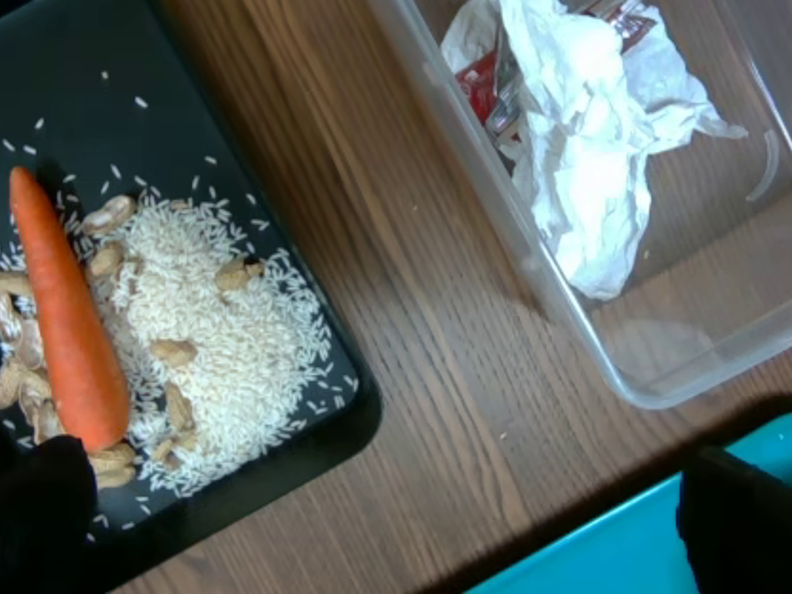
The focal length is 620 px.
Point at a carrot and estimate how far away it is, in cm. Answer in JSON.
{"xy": [79, 355], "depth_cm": 28.1}
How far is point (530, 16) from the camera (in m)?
0.22
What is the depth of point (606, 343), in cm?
32.4
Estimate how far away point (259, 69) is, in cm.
30.4
